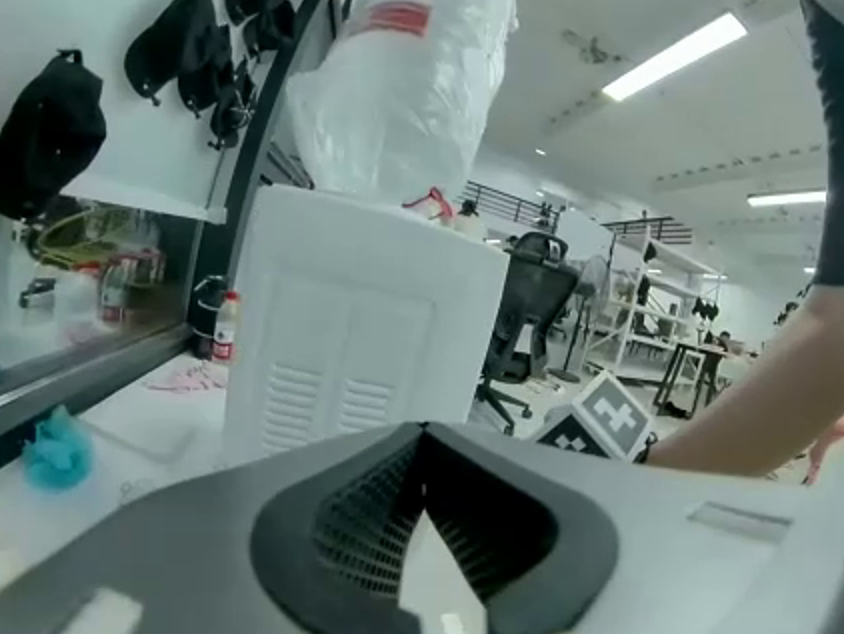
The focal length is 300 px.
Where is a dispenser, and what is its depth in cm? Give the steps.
Pixel: (363, 335)
Opposite edges: (238, 322), (481, 363)
Span in pixels = sqrt((481 - 238)^2 + (363 - 322)^2) = 246 px
Real span: about 26.1 cm
Depth = focal length * real span / span in pixels = 300 * 26.1 / 246 = 31.8 cm
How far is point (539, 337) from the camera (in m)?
1.583
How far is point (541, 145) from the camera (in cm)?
372.3
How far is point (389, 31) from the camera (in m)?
0.303
